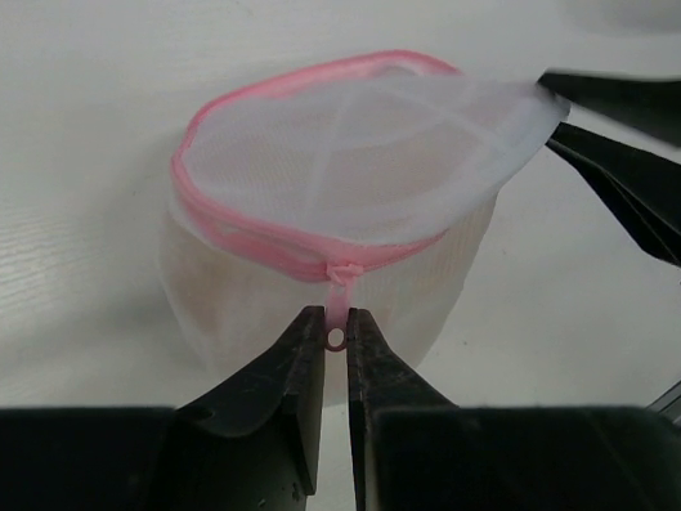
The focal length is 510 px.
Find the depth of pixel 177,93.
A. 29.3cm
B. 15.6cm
A.
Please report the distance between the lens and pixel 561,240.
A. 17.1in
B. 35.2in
A.
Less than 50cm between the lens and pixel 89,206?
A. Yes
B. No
A.
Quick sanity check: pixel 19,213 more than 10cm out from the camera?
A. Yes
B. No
A.
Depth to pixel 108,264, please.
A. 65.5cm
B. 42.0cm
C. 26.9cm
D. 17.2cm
C.
